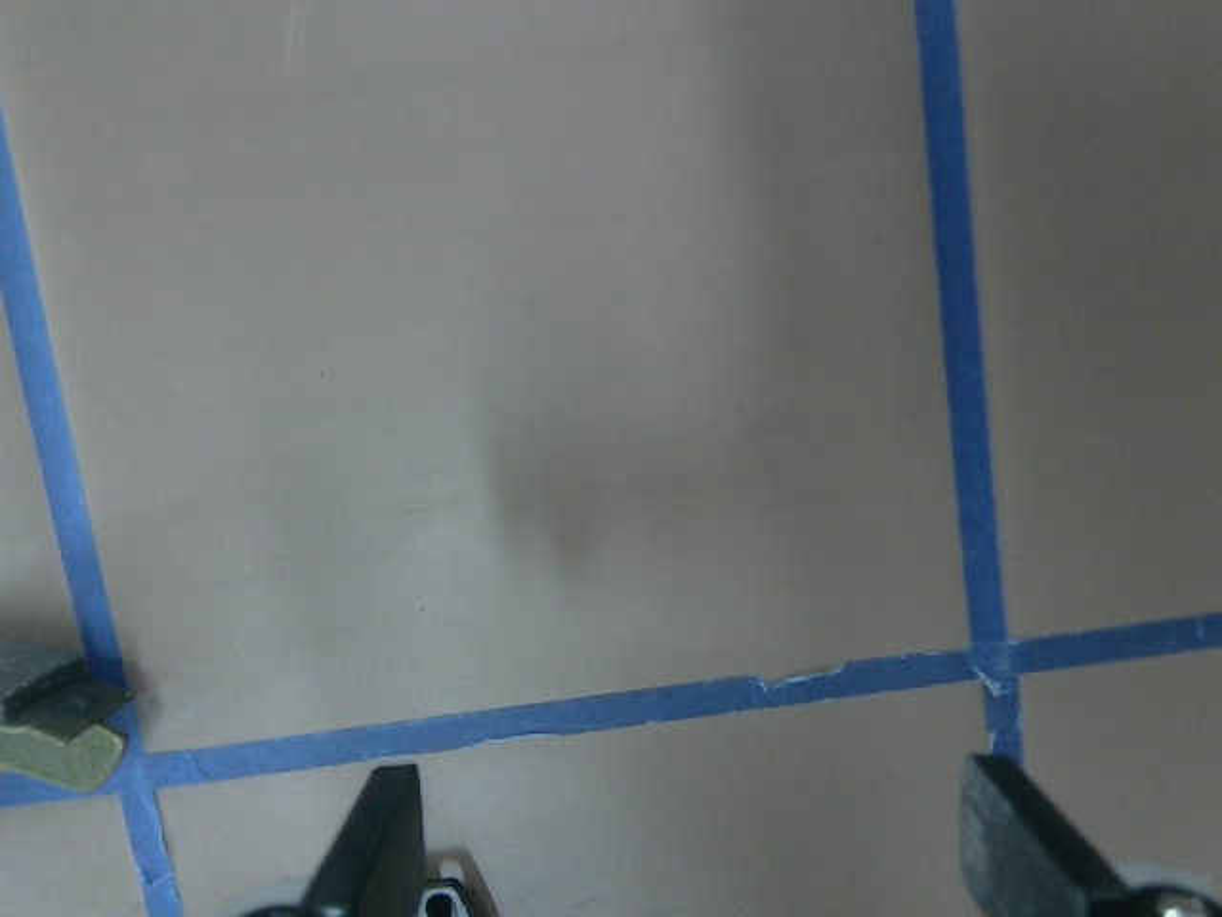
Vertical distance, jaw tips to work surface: 79 millimetres
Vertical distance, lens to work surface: 231 millimetres
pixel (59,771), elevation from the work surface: 17 millimetres
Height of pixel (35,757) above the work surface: 18 millimetres
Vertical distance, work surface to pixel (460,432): 0 millimetres
